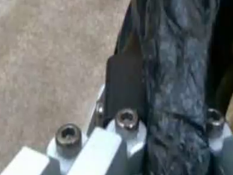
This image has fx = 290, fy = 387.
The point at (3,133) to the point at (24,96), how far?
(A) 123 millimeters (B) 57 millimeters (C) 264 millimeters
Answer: B
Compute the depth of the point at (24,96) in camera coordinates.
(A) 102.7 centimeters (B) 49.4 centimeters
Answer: B
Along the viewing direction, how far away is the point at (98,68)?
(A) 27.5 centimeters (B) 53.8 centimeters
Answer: B
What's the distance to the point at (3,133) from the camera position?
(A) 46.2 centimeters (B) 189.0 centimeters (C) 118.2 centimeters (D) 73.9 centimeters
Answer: A
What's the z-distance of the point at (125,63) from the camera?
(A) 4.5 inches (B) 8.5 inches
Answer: A
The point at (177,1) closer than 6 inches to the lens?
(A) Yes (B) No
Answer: A
